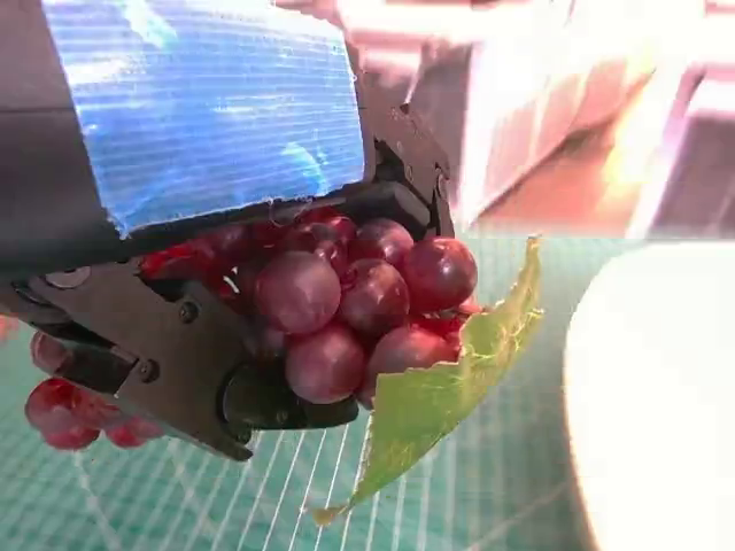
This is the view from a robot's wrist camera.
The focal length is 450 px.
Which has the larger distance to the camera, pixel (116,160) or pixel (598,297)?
Looks like pixel (598,297).
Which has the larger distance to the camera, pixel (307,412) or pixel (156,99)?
Looks like pixel (307,412).
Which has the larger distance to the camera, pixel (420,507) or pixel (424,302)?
Looks like pixel (420,507).
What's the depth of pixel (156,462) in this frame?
19.5 cm or so.
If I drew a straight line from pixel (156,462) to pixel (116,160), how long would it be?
They're about 18.0 cm apart.
